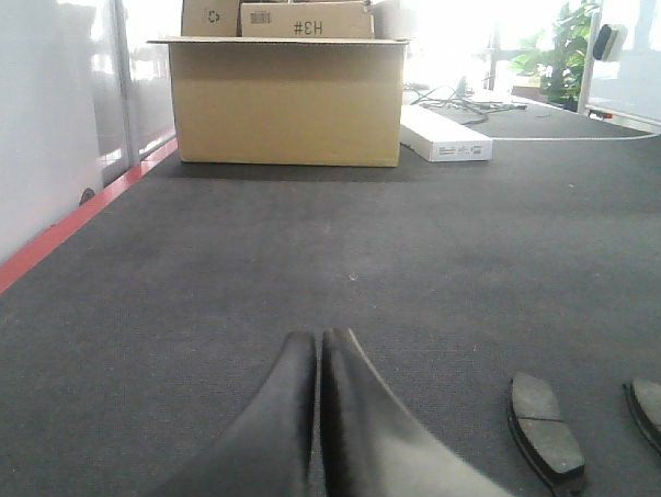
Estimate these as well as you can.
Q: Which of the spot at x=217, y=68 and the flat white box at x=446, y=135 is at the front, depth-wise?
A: the spot at x=217, y=68
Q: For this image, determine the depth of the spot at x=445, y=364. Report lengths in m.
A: about 0.45 m
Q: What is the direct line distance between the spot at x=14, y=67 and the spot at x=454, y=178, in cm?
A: about 74 cm
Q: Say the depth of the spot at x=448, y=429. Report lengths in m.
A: about 0.38 m
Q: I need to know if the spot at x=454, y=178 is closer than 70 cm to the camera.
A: no
